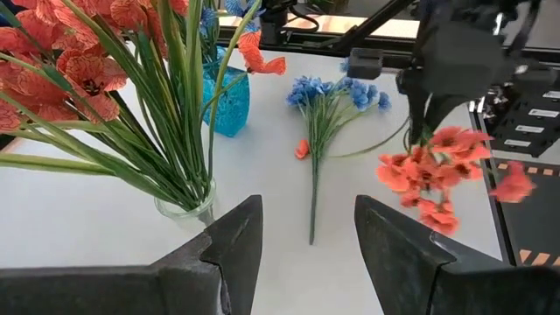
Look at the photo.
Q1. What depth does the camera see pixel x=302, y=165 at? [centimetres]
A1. 40.3 centimetres

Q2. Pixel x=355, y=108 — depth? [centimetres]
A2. 45.2 centimetres

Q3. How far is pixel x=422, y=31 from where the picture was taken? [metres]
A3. 0.262 metres

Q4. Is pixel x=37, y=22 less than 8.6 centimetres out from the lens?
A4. no

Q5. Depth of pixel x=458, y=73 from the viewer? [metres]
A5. 0.231 metres

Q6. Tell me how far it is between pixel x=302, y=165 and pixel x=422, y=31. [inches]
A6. 8.5 inches

